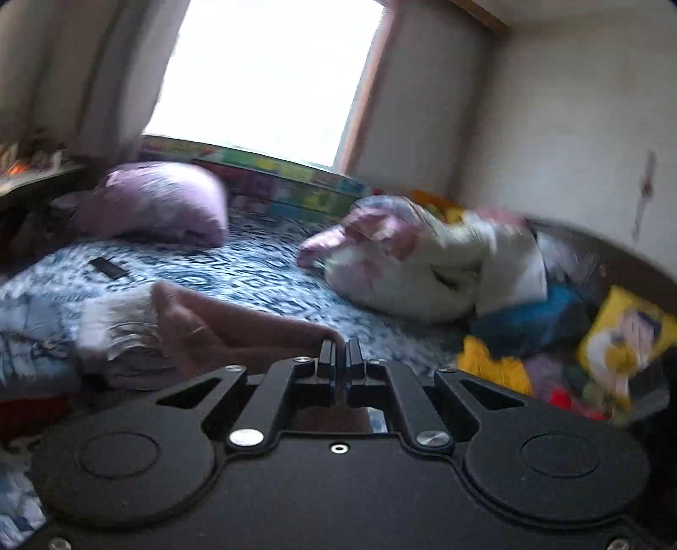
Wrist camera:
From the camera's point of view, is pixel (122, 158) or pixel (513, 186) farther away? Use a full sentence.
For pixel (513, 186) versus pixel (122, 158), the deeper object is pixel (513, 186).
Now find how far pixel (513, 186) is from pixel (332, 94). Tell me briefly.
Straight-line distance, pixel (332, 94) to pixel (513, 186): 1.18 meters.
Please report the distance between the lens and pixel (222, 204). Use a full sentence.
Pixel (222, 204) sits 1.36 meters from the camera.
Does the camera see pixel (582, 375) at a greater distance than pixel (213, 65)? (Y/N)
N.
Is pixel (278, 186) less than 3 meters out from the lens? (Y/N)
Y.
